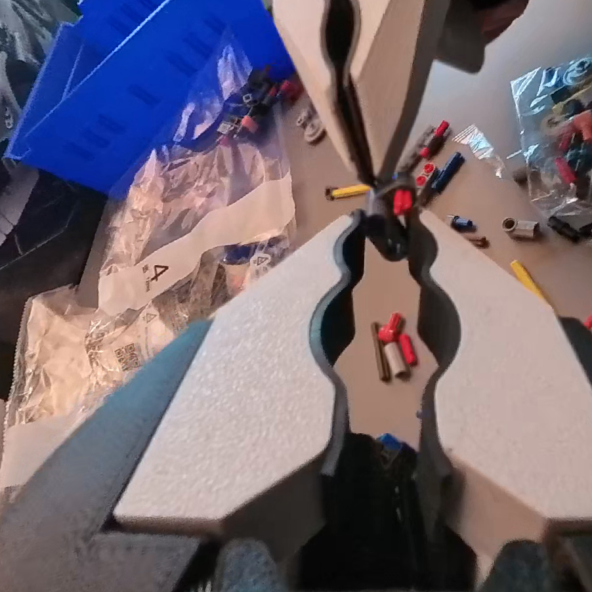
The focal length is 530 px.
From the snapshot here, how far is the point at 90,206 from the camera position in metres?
0.59

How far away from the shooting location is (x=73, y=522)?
0.07 m

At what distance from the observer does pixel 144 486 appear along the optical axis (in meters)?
0.07

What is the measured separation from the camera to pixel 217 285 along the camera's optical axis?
1.169ft

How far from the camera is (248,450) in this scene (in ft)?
0.24

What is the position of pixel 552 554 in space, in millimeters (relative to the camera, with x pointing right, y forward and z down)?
(30, 59, 30)

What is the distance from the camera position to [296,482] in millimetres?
70

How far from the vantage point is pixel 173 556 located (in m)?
0.06

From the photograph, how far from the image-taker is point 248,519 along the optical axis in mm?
67

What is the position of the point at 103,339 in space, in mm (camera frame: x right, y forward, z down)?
(-127, 404, 29)

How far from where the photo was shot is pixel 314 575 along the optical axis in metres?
0.20

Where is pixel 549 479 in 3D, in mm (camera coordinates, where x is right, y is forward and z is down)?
(33, 64, 23)
